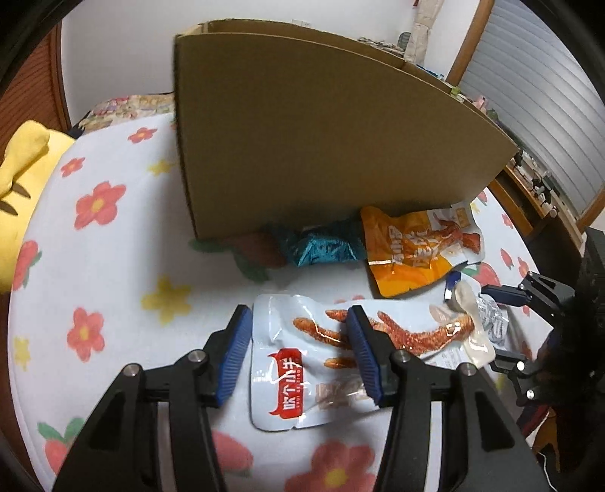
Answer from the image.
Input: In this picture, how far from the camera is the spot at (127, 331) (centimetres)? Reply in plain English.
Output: The camera sees the spot at (127, 331) at a depth of 9.7 centimetres.
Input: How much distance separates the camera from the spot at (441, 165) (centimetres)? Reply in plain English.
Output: Seen from the camera, the spot at (441, 165) lies at a depth of 13.6 centimetres.
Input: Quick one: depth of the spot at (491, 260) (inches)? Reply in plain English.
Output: The depth of the spot at (491, 260) is 8.2 inches.
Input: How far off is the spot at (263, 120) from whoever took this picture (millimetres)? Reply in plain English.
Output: From the lens, the spot at (263, 120) is about 80 millimetres away.
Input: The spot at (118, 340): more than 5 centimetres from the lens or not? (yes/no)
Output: Yes.
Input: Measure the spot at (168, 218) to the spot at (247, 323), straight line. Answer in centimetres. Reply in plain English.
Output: The spot at (168, 218) and the spot at (247, 323) are 9.3 centimetres apart.
